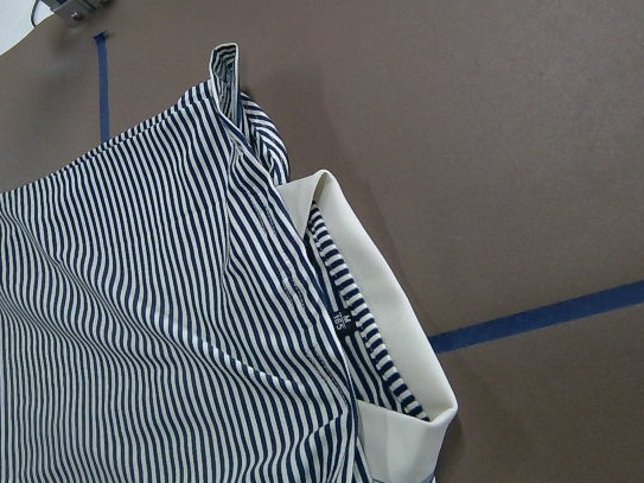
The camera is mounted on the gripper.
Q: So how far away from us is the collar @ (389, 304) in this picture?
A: 11.9 inches
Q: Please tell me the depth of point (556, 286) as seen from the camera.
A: 10.9 inches
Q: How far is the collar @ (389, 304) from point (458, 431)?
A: 2.9 inches
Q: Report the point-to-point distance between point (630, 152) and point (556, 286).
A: 3.0 inches
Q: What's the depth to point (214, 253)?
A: 14.5 inches
